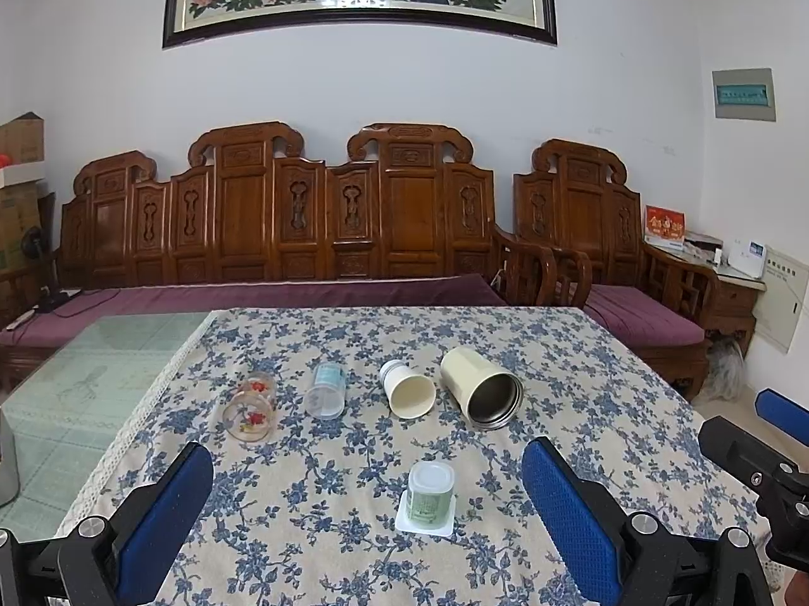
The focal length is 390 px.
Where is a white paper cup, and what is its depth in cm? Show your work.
Position in the image: (406, 389)
Opposite edges: (385, 395), (432, 379)
Apparent span = √((432 − 385)² + (395 − 379)²) = 50 px
Real span ≈ 7.2 cm
Distance from the camera = focal length × real span ÷ apparent span = 390 × 7.2 ÷ 50 = 56.2 cm
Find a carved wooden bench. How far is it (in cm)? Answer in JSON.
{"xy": [306, 234], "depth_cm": 155.3}
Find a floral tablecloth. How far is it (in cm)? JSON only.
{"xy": [344, 563], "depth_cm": 34.0}
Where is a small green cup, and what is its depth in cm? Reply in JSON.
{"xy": [430, 496], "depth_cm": 35.7}
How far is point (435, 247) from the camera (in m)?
1.562
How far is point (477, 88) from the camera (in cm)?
140.1
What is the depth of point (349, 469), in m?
0.466
